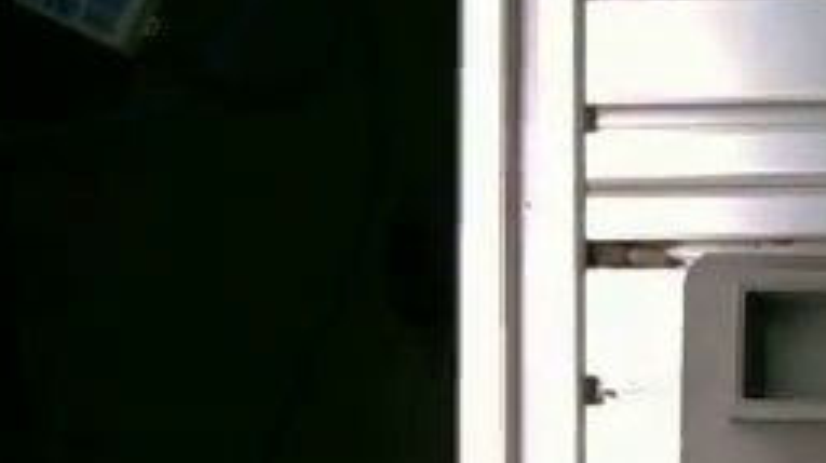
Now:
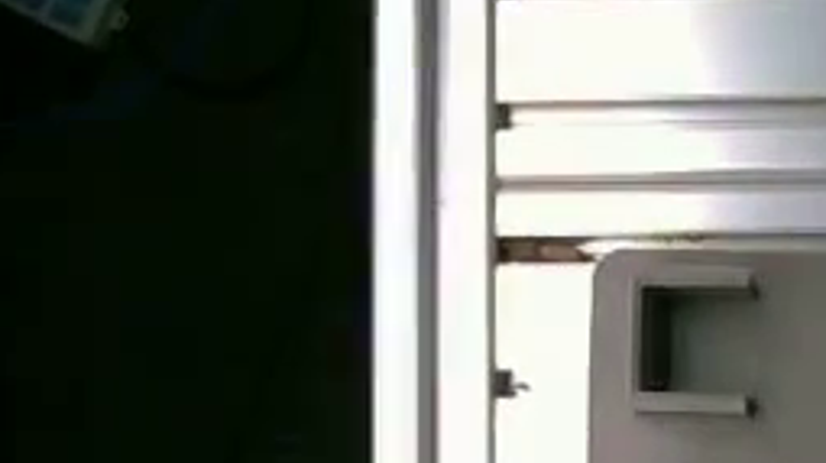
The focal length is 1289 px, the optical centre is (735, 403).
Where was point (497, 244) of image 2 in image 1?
[586, 248]
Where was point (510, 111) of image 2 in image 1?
[598, 113]
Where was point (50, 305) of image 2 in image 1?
[81, 312]
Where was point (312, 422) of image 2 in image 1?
[344, 429]
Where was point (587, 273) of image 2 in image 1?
[678, 278]
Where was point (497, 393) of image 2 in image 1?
[586, 400]
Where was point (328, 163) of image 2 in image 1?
[360, 169]
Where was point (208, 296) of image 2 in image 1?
[240, 302]
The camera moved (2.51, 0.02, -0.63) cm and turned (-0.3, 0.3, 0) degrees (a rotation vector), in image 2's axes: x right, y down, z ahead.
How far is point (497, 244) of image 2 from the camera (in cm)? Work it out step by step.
Match in image 1: (586, 248)
Lens distortion: small
Corrected for the turn = (586, 248) rotated by (0.3, -0.3, 0) degrees = (579, 241)
Parallax in x = 579 − 497 = 82 px
Pixels from centre = 579 − 735 = -156 px
Depth = (focal length × move right − pixels from centre × move ahead) / parallax = (1289 × 2.51 − (-156) × (-0.63)) / 82 = (3235.39 − 98.28) / 82 = 3137.11 / 82 = 38.3 cm
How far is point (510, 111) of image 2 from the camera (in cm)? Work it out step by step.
Match in image 1: (598, 113)
Lens distortion: small
Corrected for the turn = (598, 113) rotated by (0.3, -0.3, 0) degrees = (591, 106)
Parallax in x = 591 − 510 = 81 px
Pixels from centre = 591 − 735 = -144 px
Depth = (focal length × move right − pixels from centre × move ahead) / parallax = (1289 × 2.51 − (-144) × (-0.63)) / 81 = (3235.39 − 90.72) / 81 = 3144.67 / 81 = 38.8 cm
